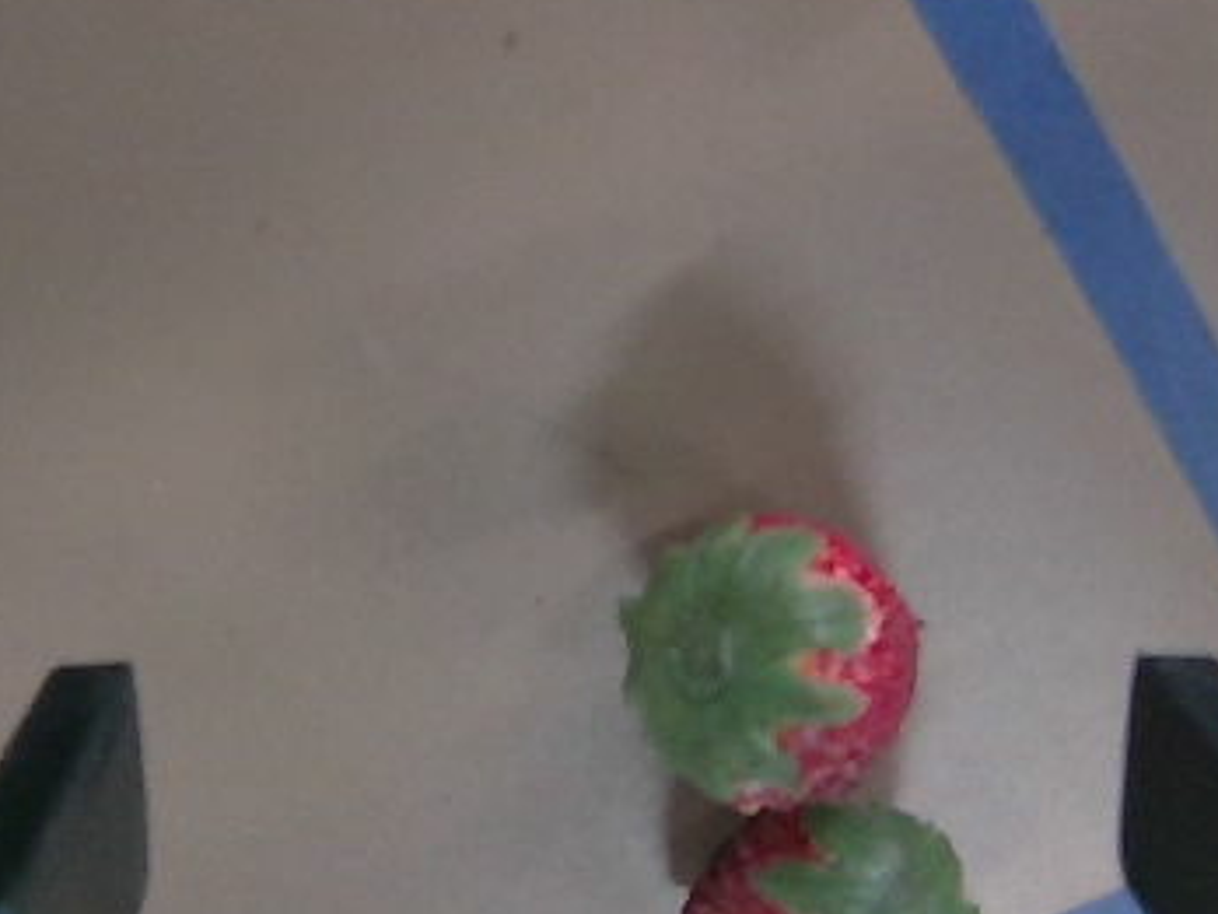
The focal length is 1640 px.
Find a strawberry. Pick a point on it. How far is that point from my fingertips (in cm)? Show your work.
Where the fingertips would meet: at (625, 704), depth ≈ 15.9 cm
Strawberry: at (771, 642), depth ≈ 16.8 cm
Forward = object depth - fingertip depth = 16.8 - 15.9 = 0.9 cm
Right of the fingertips ≈ 1.6 cm
Down from the fingertips ≈ -0.4 cm
Distance = √(forward² + right² + down²) = √(0.9² + 1.6² + (-0.4)²) = 1.9 cm
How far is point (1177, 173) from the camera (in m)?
0.170
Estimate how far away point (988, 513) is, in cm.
19.0
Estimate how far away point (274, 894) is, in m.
0.216
